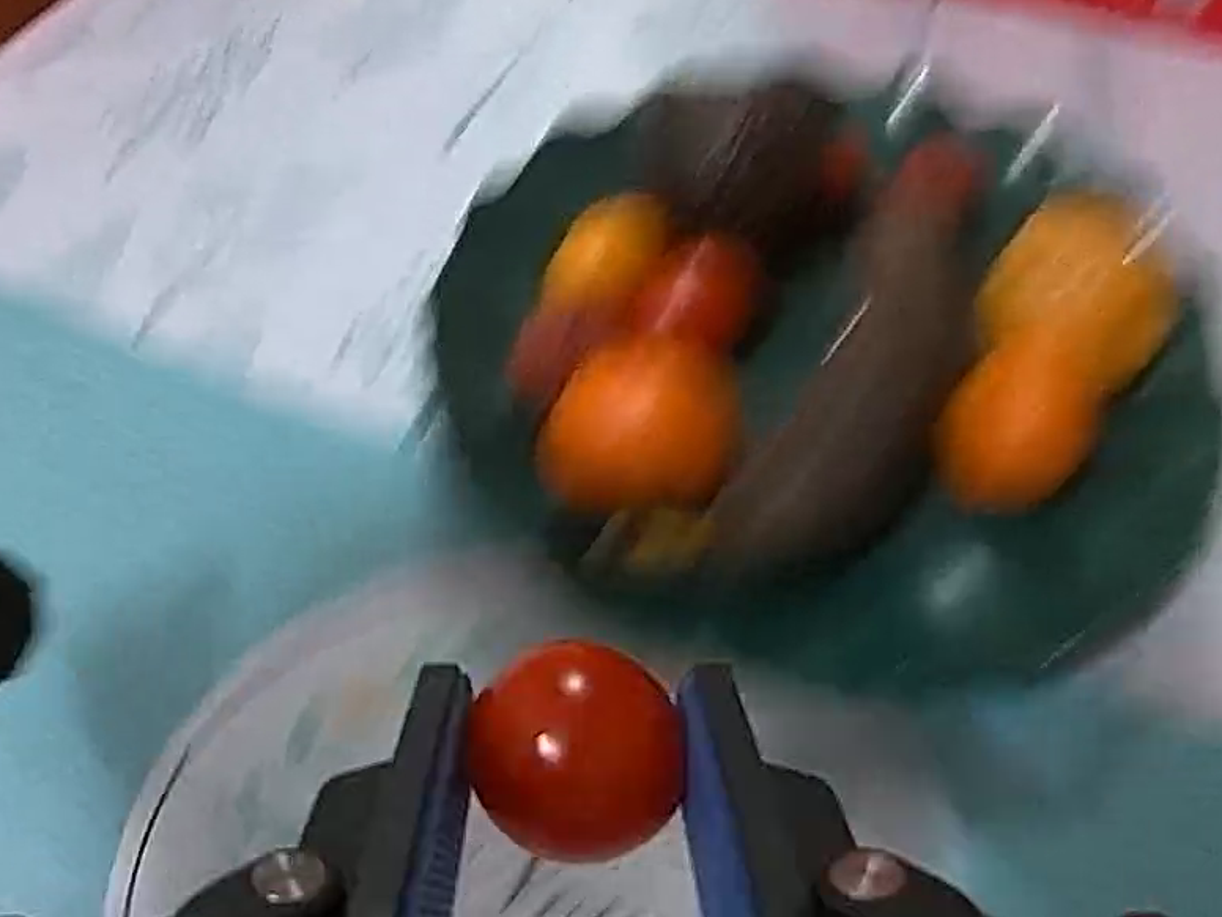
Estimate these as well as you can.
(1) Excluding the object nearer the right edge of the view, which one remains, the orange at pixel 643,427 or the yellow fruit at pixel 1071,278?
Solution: the orange
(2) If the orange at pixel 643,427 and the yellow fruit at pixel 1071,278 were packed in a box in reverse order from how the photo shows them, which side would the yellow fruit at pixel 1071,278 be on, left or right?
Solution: left
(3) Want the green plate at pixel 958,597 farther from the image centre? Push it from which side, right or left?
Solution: left
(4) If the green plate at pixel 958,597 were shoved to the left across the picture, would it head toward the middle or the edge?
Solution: the middle
